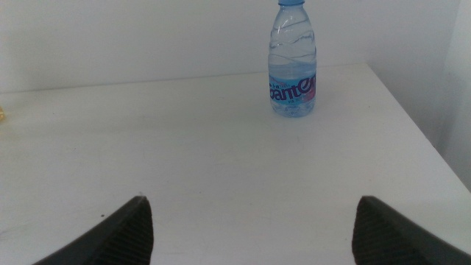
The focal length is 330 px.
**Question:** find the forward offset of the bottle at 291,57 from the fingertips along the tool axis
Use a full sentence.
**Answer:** The along-axis distance from the fingertips to the bottle at 291,57 works out to 33.3 cm.

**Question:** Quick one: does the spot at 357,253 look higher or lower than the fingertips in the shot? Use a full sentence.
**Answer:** The spot at 357,253 is lower in the shot.

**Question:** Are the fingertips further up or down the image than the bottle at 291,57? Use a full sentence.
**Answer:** In the image, the fingertips appear further down.

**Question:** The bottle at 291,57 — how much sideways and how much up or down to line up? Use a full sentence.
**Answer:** The lateral and vertical move bringing the gripper in line with the bottle at 291,57 is 6.5 cm to the right and 1.7 cm up.

